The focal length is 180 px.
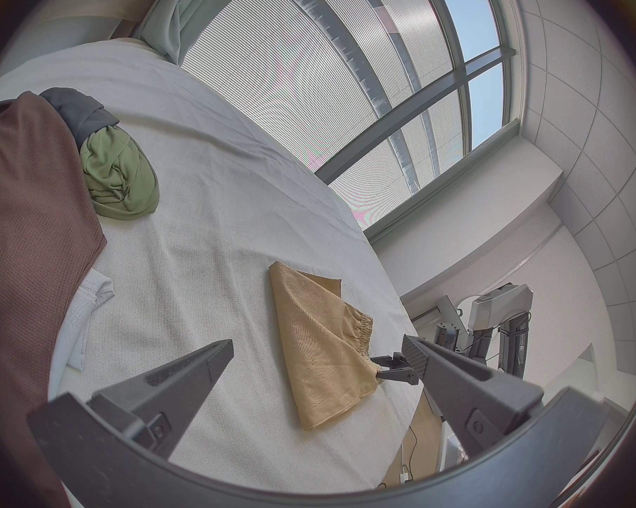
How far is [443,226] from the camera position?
1.786 m

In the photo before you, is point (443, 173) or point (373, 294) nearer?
point (373, 294)

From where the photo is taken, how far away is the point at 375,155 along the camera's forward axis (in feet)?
4.549

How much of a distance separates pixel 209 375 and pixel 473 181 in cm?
260.3

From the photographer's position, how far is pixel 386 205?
6.344ft

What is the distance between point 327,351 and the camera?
24.2cm

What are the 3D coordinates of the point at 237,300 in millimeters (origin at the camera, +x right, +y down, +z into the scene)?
(-106, 61, 224)

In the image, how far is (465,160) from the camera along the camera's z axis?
5.214 ft

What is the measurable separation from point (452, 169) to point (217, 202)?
2358 millimetres

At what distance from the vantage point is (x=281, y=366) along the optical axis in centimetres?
21.7

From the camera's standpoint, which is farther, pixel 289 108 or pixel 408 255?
pixel 408 255

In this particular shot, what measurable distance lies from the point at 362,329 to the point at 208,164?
18.87 inches

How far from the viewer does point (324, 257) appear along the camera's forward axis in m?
0.524

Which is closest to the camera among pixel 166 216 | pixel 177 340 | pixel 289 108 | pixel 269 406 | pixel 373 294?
pixel 177 340

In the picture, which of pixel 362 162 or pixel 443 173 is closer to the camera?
pixel 362 162

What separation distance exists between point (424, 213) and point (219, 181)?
2.186 metres

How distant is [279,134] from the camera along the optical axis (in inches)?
42.45

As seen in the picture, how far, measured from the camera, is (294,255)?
399 millimetres

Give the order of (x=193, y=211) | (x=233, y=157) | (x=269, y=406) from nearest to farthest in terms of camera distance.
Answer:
1. (x=269, y=406)
2. (x=193, y=211)
3. (x=233, y=157)

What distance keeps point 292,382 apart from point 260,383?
1.62 inches

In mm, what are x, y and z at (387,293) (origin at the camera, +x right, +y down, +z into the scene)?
(356, 203, 894)

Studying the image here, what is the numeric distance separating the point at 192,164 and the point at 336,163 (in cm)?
130.7

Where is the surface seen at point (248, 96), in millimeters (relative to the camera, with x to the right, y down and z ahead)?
(-401, -915, 796)
